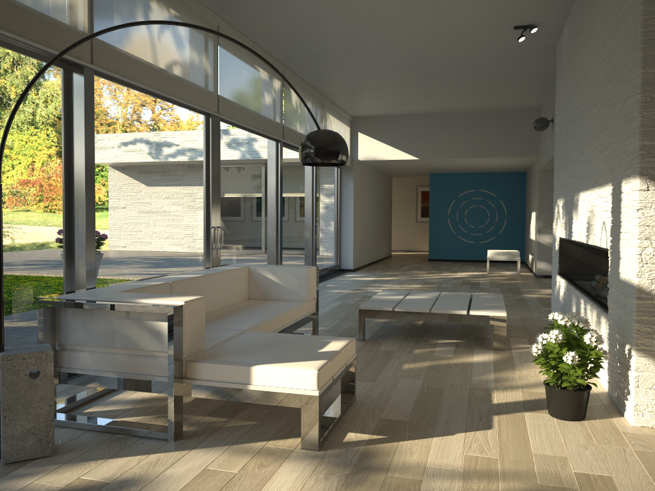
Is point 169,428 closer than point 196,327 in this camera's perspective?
Yes

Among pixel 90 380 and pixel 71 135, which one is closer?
pixel 90 380

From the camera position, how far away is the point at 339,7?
536 cm

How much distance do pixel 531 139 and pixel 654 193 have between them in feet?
25.7

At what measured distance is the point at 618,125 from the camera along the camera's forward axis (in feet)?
10.9

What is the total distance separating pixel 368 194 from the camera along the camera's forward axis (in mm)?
12548

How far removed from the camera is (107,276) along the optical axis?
4.14 meters

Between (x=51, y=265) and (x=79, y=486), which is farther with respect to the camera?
(x=51, y=265)

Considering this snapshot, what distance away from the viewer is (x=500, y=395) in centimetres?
343

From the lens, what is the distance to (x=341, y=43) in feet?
21.2

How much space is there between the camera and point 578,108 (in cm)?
479

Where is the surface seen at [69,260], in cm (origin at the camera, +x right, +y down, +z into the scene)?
(-176, 15, 388)

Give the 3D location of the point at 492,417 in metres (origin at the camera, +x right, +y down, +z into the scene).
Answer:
(0.88, 0.96, 3.04)

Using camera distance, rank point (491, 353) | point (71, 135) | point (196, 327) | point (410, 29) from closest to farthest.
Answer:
point (196, 327), point (71, 135), point (491, 353), point (410, 29)

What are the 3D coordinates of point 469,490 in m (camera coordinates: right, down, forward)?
(0.56, 0.99, 2.23)

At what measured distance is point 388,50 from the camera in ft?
22.0

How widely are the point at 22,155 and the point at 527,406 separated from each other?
3.36 meters

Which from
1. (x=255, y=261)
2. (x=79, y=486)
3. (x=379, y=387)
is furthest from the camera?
(x=255, y=261)

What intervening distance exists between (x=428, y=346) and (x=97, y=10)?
3552 millimetres

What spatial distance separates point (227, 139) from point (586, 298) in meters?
3.79

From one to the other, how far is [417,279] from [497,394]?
6.49 meters

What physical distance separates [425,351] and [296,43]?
383 centimetres

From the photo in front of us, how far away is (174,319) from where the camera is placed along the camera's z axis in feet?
8.78
